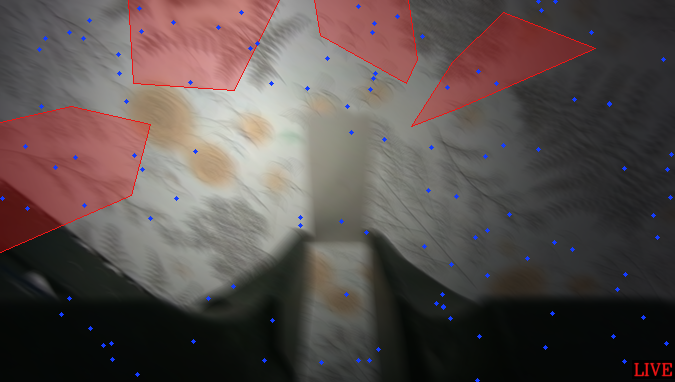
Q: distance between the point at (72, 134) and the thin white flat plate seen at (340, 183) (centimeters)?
19.1 centimeters
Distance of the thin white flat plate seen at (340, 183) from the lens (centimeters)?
12.6 centimeters
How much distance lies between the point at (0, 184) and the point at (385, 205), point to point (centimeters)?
25.7 centimeters
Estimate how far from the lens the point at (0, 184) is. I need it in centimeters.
22.5 centimeters
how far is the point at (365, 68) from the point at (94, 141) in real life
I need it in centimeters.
17.5 centimeters
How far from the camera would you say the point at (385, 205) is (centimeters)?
24.2 centimeters
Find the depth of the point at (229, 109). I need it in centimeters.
20.9 centimeters
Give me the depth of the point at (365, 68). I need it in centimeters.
20.2 centimeters
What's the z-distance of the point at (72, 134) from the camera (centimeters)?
21.2 centimeters
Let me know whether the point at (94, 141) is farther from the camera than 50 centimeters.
No
